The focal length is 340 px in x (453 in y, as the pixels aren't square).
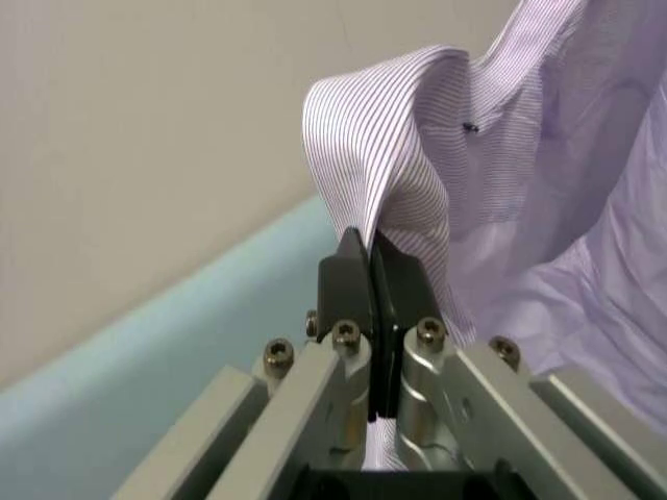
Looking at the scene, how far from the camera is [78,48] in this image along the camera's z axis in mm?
516

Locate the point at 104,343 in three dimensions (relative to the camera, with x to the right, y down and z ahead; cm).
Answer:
(-43.9, 13.0, 65.3)

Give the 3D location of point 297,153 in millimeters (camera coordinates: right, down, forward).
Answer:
(-64, -143, 647)

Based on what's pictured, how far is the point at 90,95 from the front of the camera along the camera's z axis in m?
0.54

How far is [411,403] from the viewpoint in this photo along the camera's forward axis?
96 millimetres

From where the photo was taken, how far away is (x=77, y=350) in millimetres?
676

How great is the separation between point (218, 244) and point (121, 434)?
0.34 metres

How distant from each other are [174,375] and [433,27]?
67.2 centimetres

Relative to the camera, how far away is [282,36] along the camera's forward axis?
1.852 ft

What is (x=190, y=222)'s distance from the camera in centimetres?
65.6

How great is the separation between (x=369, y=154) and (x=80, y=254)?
70.7 centimetres

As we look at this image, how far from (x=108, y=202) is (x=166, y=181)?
107 millimetres

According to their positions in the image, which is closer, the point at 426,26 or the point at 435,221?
the point at 435,221

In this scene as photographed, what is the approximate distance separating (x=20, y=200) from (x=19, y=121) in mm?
108

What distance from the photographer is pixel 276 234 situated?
615 millimetres

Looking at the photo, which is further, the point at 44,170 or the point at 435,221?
the point at 44,170

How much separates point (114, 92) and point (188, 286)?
275mm

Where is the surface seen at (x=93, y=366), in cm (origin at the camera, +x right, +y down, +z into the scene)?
(-44.8, 15.8, 63.3)

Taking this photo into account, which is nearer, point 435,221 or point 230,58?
point 435,221

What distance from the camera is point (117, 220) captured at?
628 millimetres

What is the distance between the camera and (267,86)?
0.59m
